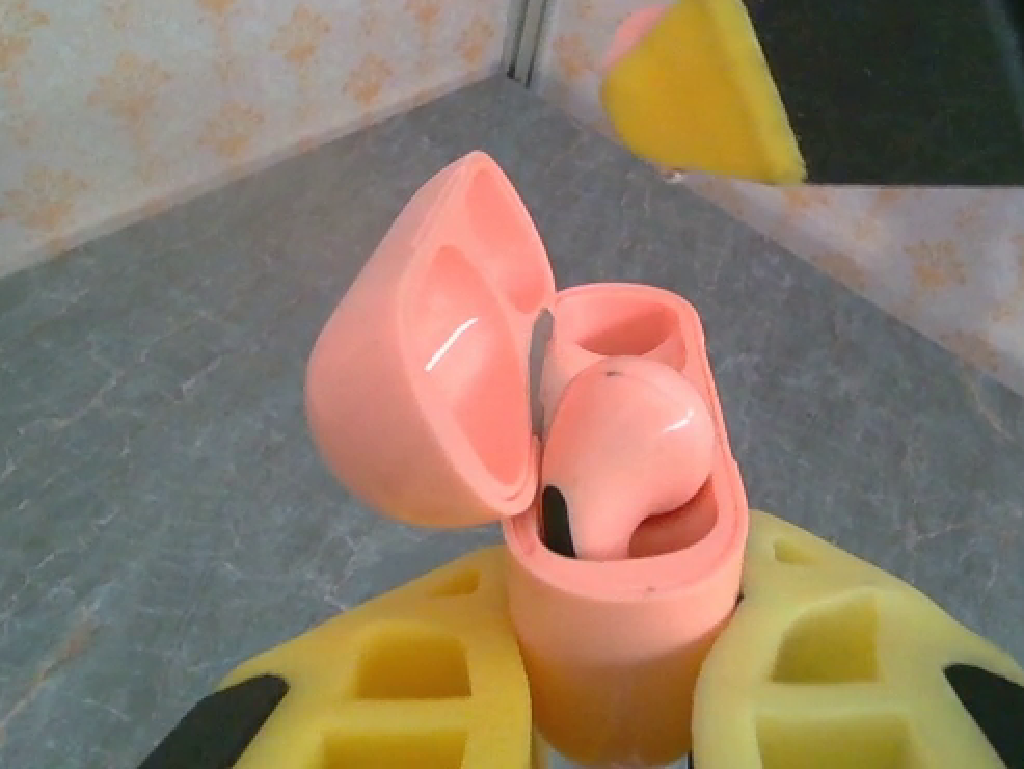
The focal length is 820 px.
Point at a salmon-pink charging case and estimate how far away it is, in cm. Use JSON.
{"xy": [418, 385], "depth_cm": 5.6}
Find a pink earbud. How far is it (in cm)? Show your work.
Pixel: (626, 452)
Edges: (543, 459), (711, 459)
Apparent size = 711 − 543 = 168 px
Real size ≈ 1.4 cm
Distance = focal length × real size / apparent size = 820 × 1.4 / 168 = 6.8 cm
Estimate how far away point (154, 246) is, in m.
0.586
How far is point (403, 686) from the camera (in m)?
0.070
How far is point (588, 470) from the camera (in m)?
0.067
